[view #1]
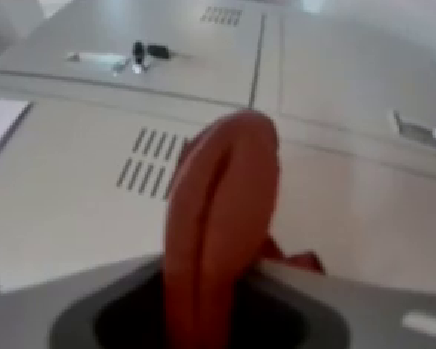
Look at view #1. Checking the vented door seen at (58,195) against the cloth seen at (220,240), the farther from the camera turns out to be the vented door.
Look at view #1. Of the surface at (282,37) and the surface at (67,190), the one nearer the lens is the surface at (67,190).
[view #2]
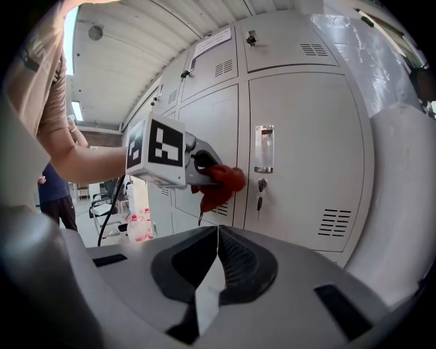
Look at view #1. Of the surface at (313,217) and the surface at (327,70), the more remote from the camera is the surface at (327,70).
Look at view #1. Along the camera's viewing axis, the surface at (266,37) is 29 centimetres out.
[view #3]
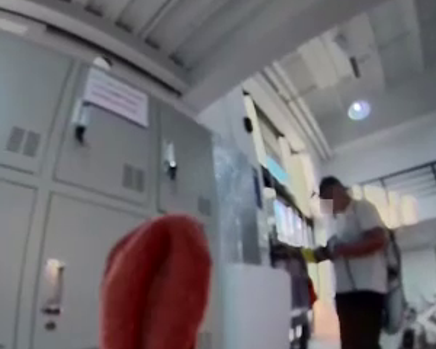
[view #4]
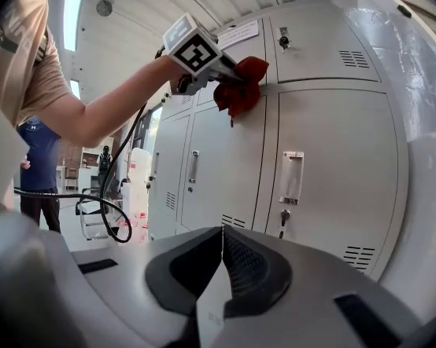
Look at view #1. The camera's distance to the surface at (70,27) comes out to 30 centimetres.
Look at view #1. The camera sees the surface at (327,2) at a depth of 36 centimetres.
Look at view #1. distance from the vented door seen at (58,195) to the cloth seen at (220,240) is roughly 17 centimetres
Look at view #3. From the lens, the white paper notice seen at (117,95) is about 64 centimetres away.
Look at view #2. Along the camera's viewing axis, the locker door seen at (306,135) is 16 centimetres out.
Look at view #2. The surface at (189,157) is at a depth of 18 centimetres.
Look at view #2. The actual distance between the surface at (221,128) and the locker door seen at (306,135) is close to 21 centimetres.
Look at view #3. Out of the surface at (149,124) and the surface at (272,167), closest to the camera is the surface at (149,124).
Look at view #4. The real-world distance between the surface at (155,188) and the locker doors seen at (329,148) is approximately 66 centimetres.
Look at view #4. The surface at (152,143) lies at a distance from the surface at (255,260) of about 291 centimetres.
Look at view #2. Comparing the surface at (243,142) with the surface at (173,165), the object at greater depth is the surface at (243,142).
